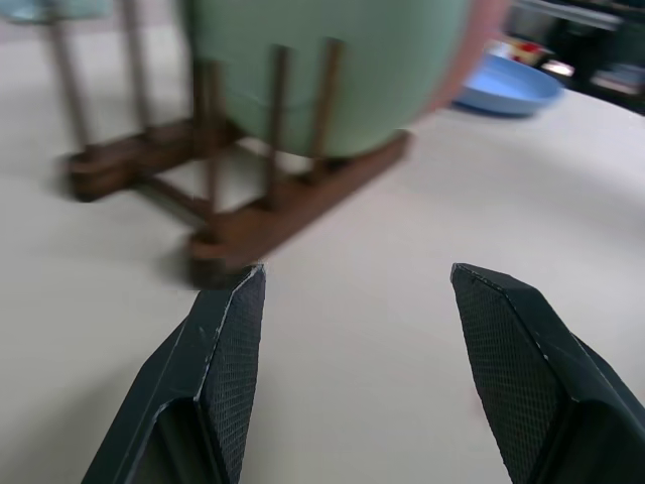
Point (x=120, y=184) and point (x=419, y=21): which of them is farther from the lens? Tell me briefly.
Farther: point (x=120, y=184)

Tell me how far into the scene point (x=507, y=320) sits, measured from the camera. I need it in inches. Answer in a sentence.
It's roughly 2.9 inches from the lens.

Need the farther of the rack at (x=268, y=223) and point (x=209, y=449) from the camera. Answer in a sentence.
I'd go with the rack at (x=268, y=223).

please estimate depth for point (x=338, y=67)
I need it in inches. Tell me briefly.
About 7.2 inches.

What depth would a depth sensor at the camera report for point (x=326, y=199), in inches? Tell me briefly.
Somewhere near 9.1 inches.

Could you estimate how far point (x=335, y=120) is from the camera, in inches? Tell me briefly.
Around 8.3 inches.

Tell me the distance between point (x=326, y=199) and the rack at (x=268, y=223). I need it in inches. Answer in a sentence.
They're about 2.0 inches apart.

